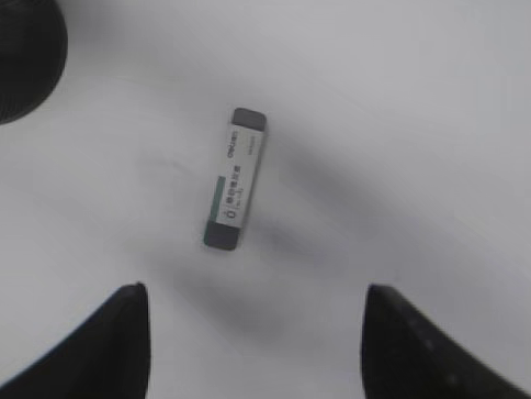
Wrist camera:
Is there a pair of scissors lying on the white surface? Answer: No, there isn't.
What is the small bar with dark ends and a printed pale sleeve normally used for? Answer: Rubbing out pencil marks
The gripper needs to line up with the eraser at x=235, y=177; what side-to-side move does that take? Answer: left: 7 mm
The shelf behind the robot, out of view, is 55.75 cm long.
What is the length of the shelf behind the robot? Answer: 55.75 cm
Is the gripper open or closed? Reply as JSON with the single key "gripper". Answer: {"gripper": "open"}
